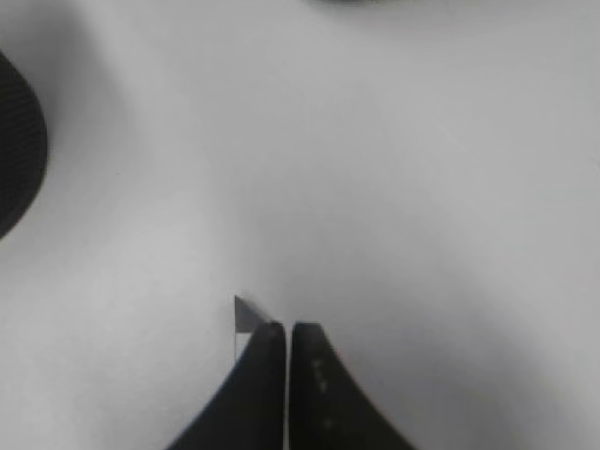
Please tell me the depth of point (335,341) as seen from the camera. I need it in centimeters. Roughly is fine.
18 cm
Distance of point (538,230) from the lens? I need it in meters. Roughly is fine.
0.19 m
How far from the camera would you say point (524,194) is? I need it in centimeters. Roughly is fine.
19 cm
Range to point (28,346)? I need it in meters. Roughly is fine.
0.17 m
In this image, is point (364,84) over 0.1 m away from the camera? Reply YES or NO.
YES
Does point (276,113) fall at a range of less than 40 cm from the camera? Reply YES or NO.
YES
